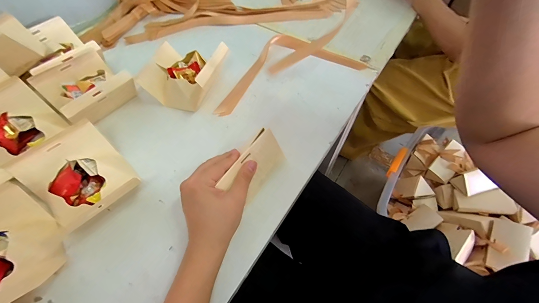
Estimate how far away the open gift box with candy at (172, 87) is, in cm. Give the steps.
Edge pixels: (222, 42), (183, 110)
Real span: about 16.2 cm
Span in the image = sqrt((222 - 183)^2 + (110 - 42)^2) = 78 px
Focal length: about 250 px
Distance = focal length * real span / span in the image = 250 * 16.2 / 78 = 51.9 cm
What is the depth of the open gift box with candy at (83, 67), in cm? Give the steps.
Edge pixels: (60, 113), (124, 71)
Real span: about 14.5 cm
Span in the image = sqrt((124 - 60)^2 + (113 - 71)^2) = 77 px
Distance = focal length * real span / span in the image = 250 * 14.5 / 77 = 47.1 cm
